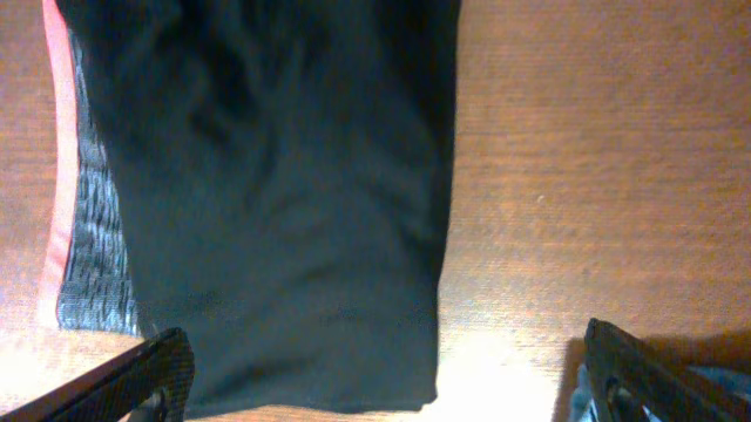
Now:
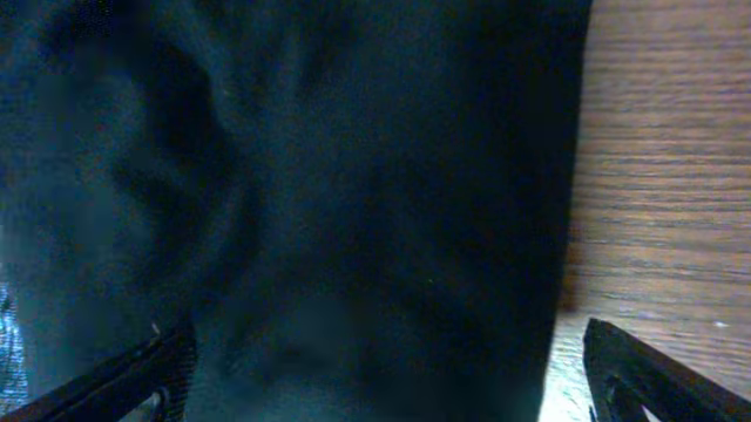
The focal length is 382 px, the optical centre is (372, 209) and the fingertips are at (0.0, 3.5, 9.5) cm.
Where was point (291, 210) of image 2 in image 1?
[295, 145]
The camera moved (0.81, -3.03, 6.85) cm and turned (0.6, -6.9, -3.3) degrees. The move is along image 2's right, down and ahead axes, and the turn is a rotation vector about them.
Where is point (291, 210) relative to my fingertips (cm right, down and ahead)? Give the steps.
Match in image 1: (295, 145)
Lens distortion: small
Without the rotation = (295, 145) rotated by (-0.6, 6.9, 3.3) degrees = (346, 147)
Parallax in y = 147 - 210 = -63 px
Pixels from centre = 147 - 209 = -62 px
Depth = (focal length * move down - pixels from centre * move ahead) / parallax = (382 * (-3.03) - (-62) * 6.85) / (-63) = (-1157.46 - (-424.7)) / (-63) = -732.76 / (-63) = 11.6 cm
Right of the camera = (x - centre x) * depth / focal length = (291 - 372) * 11.6 / 382 = -2.5 cm
Down from the camera = (y - centre y) * depth / focal length = (210 - 209) * 11.6 / 382 = 0.0 cm
From the fingertips = (right, down, depth) - fingertips = (-2.5, 0.0, 11.6) - (0.0, 3.5, 9.5) = (-2.5, -3.5, 2.1) cm
If I closed now, would that point be between the fingertips? no
